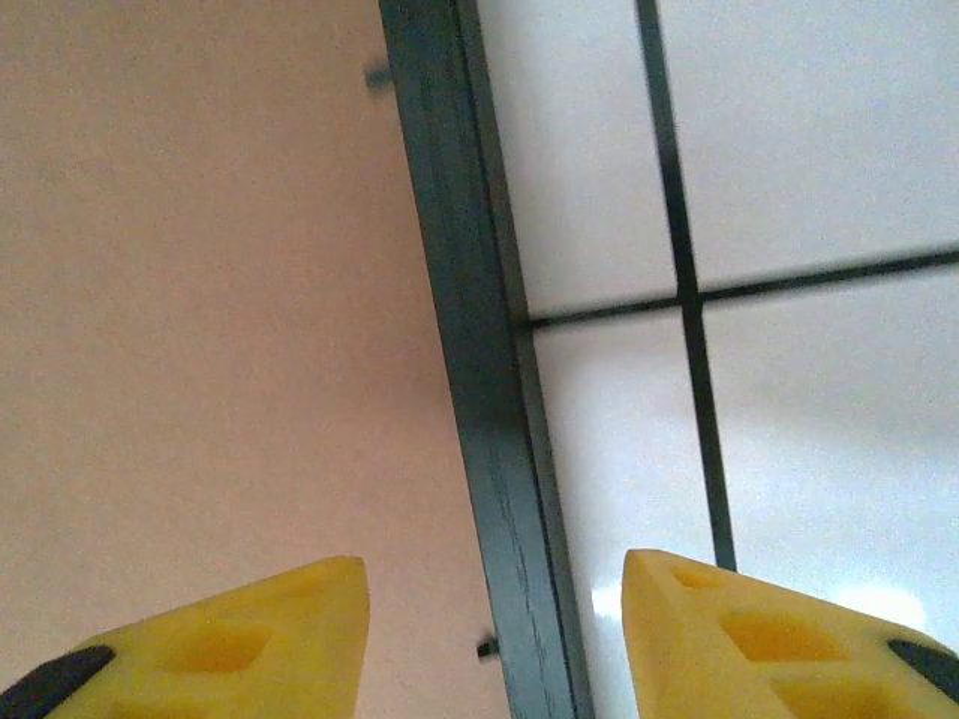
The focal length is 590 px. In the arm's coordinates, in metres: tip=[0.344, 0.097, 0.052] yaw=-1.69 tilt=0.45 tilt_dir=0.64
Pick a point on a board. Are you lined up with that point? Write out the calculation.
Board: pixel (195, 268)
Spot straight below the gripper: (543, 503)
Gap right in the picture ≈ -0.092 m
Gap up in the picture ≈ 0.052 m
Picture right, in the arm's axes = (cos(yaw), sin(yaw)) = (cos(-1.69), sin(-1.69)) = (-0.119, -0.993)
Picture up, in the arm's axes = (-sin(yaw), cos(yaw)) = (0.993, -0.119)
Move = gap right × picture right + gap up × picture up = -0.092 × (-0.119, -0.993) + 0.052 × (0.993, -0.119) = (0.063, 0.085) m
New position = tip + move = (0.344, 0.097) + (0.063, 0.085) = (0.407, 0.182) m
Distance to move = √(0.063² + 0.085²) = 0.106 m
Lined up (within 0.02 m)? 0.106 ≥ 0.02, so no
